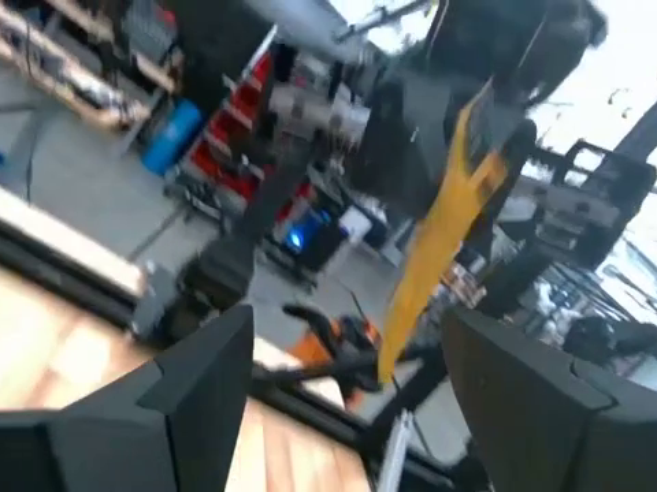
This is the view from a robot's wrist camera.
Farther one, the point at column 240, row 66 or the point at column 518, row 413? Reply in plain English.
The point at column 240, row 66 lies farther out.
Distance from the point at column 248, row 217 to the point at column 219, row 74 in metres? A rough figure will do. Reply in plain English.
Roughly 3.7 m in a straight line.
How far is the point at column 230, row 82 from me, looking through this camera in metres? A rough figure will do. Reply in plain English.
It's 3.8 m away.
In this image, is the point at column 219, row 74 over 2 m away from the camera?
Yes.
